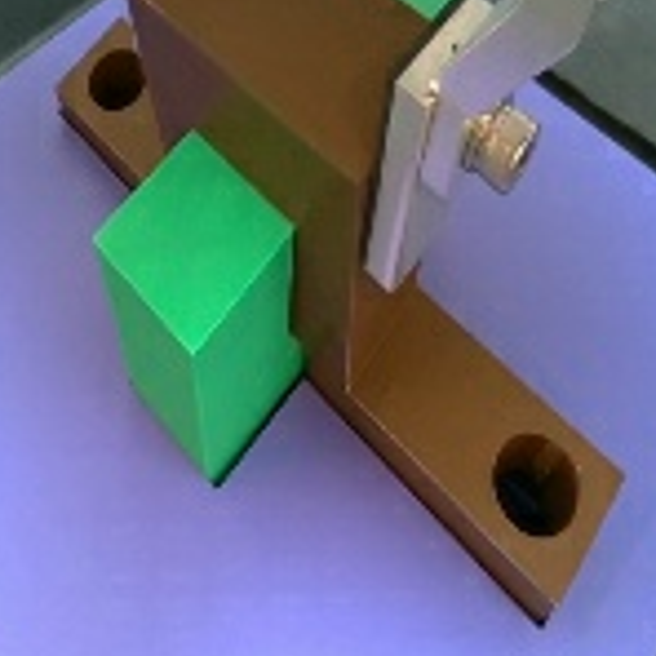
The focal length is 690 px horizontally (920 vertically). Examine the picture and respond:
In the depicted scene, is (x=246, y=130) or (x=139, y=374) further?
(x=139, y=374)

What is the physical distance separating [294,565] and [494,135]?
97 millimetres

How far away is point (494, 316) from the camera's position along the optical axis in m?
0.215

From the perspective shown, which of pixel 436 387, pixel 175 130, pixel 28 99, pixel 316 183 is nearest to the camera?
pixel 316 183

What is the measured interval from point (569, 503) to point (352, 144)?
95 mm

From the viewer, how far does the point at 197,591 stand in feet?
0.544

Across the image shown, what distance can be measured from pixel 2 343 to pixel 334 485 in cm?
9.5

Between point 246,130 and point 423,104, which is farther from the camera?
point 246,130

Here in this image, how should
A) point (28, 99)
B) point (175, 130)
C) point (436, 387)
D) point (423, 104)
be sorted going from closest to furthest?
1. point (423, 104)
2. point (175, 130)
3. point (436, 387)
4. point (28, 99)

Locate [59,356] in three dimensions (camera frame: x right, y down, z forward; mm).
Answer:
(-74, 6, 184)

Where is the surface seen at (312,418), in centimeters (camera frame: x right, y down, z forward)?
(-0.5, 1.8, 19.0)

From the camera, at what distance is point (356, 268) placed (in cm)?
13.7

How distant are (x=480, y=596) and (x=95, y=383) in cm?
10.7

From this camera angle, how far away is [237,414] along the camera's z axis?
169 mm

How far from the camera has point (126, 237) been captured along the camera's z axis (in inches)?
5.54

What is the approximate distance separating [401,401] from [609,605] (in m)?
0.063

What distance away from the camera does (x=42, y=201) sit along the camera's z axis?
0.666 feet

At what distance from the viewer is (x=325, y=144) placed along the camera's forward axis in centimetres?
12.0

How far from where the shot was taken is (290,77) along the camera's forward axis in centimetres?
12.5

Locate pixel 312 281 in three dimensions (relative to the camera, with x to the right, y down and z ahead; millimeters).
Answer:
(-4, -8, 151)

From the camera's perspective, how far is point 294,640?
0.166 meters

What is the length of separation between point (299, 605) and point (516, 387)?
0.069 m
